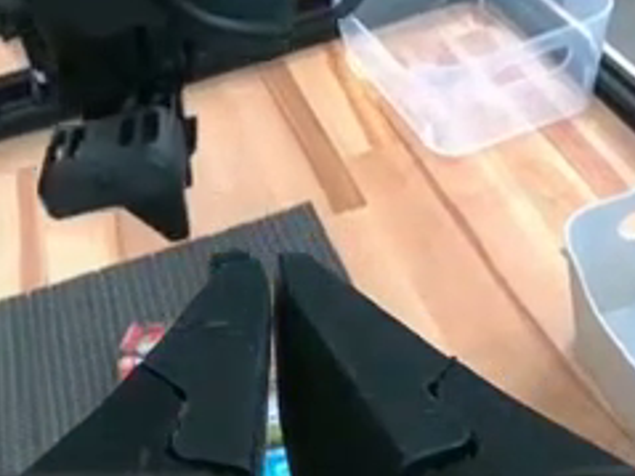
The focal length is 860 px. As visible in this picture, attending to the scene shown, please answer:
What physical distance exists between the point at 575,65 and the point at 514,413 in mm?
563

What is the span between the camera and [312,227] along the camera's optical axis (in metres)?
0.580

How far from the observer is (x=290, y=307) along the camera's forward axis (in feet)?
0.304

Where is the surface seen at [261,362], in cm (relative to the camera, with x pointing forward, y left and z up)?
(7.8, 0.5, -1.1)

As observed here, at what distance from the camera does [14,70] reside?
77.2 centimetres

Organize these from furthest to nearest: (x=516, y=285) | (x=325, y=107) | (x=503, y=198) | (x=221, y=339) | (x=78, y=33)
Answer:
(x=325, y=107) > (x=503, y=198) > (x=516, y=285) > (x=78, y=33) > (x=221, y=339)

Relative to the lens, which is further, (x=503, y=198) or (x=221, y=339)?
(x=503, y=198)

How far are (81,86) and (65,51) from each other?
17 millimetres

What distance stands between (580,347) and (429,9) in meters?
0.378

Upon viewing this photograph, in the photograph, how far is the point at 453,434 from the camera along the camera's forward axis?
6.7 cm

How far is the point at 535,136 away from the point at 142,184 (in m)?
0.372

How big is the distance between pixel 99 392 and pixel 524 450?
0.465 m

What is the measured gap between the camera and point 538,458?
0.065m

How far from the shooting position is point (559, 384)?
1.558 ft

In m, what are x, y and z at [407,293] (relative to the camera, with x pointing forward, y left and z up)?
(0.530, -0.051, -0.031)

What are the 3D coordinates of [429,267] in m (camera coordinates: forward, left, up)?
(0.544, -0.065, -0.016)

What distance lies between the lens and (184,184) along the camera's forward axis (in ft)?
1.089

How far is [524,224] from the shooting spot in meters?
0.560

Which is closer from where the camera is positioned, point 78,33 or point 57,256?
point 78,33

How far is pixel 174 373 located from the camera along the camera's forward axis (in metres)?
0.073

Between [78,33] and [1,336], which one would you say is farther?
[1,336]

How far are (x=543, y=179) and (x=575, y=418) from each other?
0.589ft

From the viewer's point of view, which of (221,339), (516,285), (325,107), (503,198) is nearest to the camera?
(221,339)
